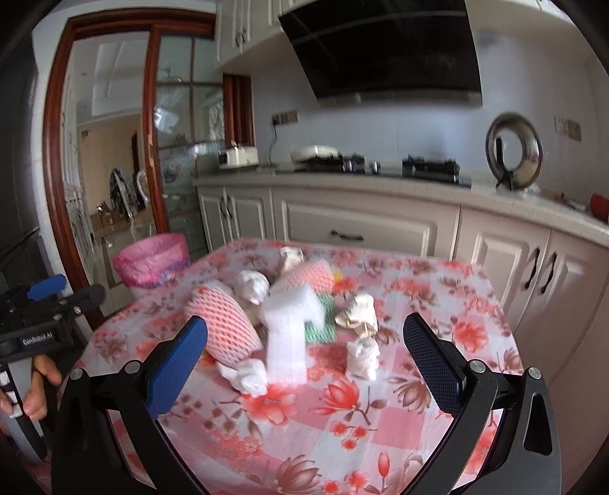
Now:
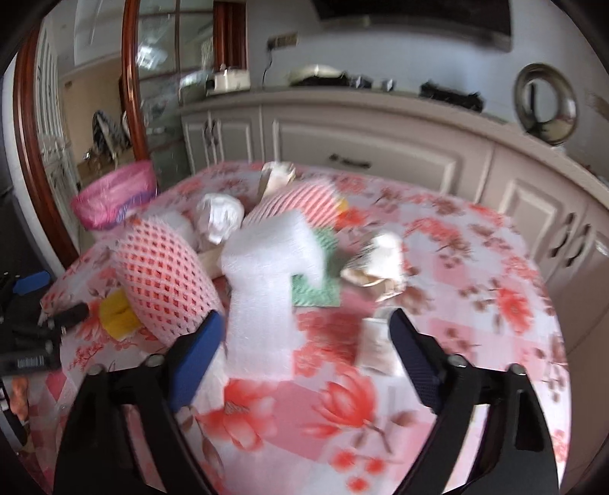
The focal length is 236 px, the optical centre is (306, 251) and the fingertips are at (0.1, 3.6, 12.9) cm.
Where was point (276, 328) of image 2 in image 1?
[296, 353]
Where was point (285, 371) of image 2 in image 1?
[302, 379]
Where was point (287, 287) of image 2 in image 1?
[302, 329]
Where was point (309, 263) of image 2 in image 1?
[315, 315]
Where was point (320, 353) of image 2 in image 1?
[323, 368]
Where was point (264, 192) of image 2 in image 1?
[282, 269]
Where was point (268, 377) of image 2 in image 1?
[292, 382]
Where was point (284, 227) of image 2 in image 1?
[300, 294]
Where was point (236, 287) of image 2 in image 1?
[271, 329]
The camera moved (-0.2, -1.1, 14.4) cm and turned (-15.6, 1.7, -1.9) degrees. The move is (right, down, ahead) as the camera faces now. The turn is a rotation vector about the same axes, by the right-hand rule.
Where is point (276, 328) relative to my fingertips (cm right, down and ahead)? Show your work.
Same point in image 1: (296, 353)
Lens distortion: too large to triangulate
Estimated depth ≈ 18.1 cm
Right of the camera ≈ -2.4 cm
Down from the camera ≈ 6.1 cm
Offset = (right, down, depth) − fingertips = (-2.4, 6.1, 18.1) − (0.1, 3.6, 12.9) = (-2.5, 2.5, 5.2) cm
Would closing now pinch that exact spot? no
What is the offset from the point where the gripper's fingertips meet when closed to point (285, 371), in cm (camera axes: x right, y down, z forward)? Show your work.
Same point in image 1: (302, 379)
Lens distortion: too large to triangulate
Estimated depth ≈ 16.8 cm
Right of the camera ≈ -1.7 cm
Down from the camera ≈ 9.4 cm
Offset = (right, down, depth) − fingertips = (-1.7, 9.4, 16.8) − (0.1, 3.6, 12.9) = (-1.8, 5.8, 3.9) cm
Would closing now pinch that exact spot? no
